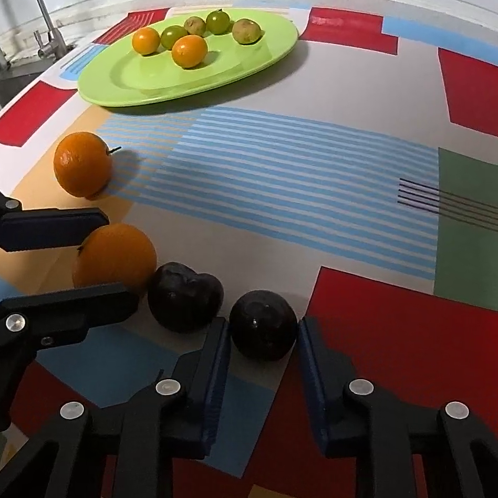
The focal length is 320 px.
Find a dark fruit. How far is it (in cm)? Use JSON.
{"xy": [262, 322], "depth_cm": 10.8}
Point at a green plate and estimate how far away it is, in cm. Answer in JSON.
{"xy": [120, 78], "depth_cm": 26.3}
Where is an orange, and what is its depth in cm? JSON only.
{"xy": [116, 253], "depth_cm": 11.7}
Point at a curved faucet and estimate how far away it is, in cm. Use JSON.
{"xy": [55, 44], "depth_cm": 37.5}
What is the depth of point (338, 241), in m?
0.15
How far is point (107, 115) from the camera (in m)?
0.24
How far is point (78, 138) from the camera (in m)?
0.16
